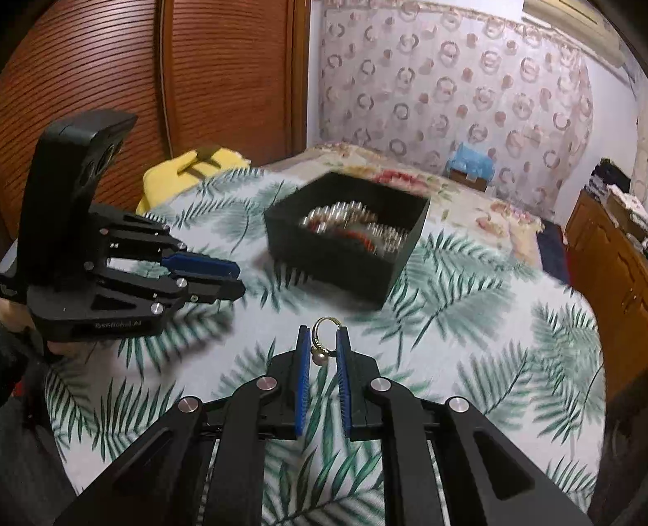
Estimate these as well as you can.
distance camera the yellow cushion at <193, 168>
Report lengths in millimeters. 646 mm
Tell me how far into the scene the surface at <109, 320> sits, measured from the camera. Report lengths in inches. 3 in
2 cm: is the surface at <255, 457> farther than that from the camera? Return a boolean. true
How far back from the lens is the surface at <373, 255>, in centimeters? 18 cm
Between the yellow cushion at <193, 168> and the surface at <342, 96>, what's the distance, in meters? 1.76 m
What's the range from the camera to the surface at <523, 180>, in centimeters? 142 cm
